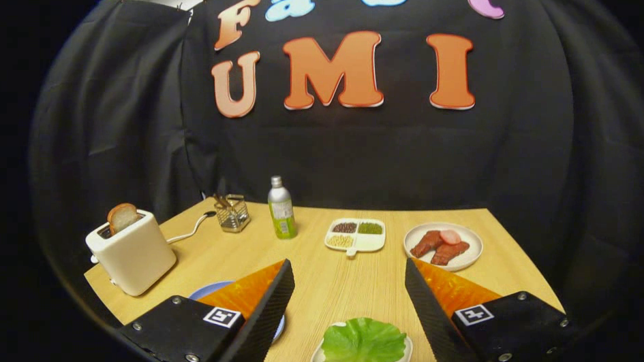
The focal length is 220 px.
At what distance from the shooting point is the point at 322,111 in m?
0.747

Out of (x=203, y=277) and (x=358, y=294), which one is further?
(x=203, y=277)

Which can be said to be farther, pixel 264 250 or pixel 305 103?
pixel 305 103

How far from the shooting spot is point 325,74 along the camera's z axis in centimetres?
69.7

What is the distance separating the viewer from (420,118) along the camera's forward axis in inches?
25.13

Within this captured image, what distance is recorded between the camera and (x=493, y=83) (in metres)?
0.508

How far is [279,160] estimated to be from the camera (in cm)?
87.9

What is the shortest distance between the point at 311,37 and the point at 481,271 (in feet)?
3.168

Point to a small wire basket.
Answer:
(232, 213)

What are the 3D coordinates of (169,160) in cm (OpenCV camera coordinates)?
(-83.2, -11.0, 99.9)

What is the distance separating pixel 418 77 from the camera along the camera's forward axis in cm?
59.6

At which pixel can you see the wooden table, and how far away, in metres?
(331,285), 0.392 metres

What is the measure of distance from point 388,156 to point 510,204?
20.40 inches

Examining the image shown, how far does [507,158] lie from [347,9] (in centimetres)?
85.4

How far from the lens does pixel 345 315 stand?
0.311 m

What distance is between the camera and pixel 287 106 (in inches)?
31.11

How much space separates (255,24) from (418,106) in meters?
0.819

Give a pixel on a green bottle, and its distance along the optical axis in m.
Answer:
(281, 208), 0.570 m

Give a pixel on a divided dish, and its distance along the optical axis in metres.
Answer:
[356, 235], 0.541 metres

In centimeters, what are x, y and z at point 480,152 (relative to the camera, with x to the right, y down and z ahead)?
(51.9, -10.6, 60.0)

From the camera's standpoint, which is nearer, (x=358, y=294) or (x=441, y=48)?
(x=358, y=294)
